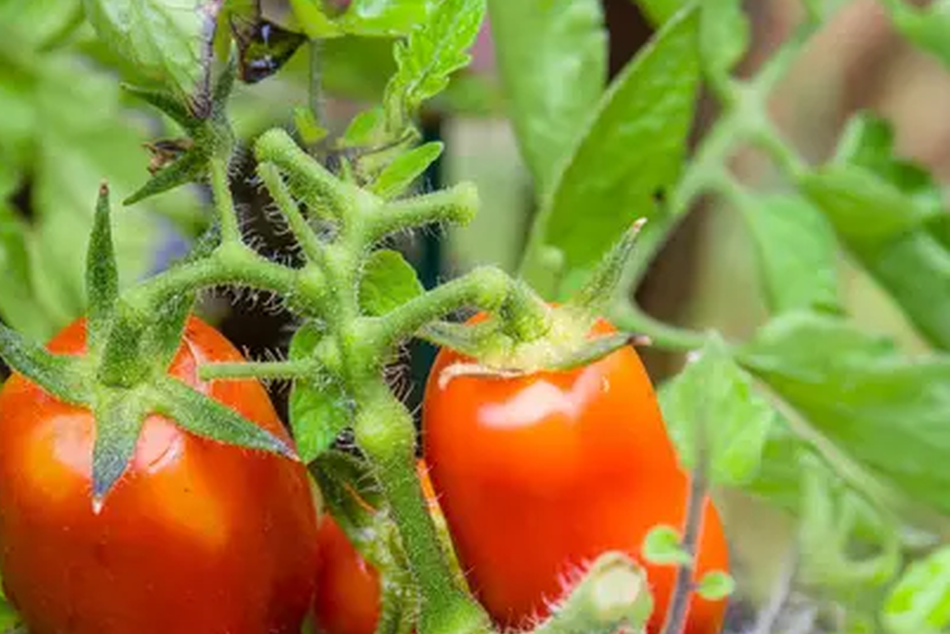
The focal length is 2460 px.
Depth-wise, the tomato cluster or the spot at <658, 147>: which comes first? tomato cluster
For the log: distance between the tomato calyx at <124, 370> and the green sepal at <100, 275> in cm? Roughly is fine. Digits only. 1
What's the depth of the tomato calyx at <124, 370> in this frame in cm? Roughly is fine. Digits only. 25
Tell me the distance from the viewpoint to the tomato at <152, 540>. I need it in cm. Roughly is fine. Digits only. 26
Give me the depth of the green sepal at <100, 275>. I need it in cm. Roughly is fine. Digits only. 25
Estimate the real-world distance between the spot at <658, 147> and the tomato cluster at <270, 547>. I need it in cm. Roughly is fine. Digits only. 8
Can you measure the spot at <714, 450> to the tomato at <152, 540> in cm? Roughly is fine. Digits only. 6
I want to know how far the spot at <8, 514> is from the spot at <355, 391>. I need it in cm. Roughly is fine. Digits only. 4
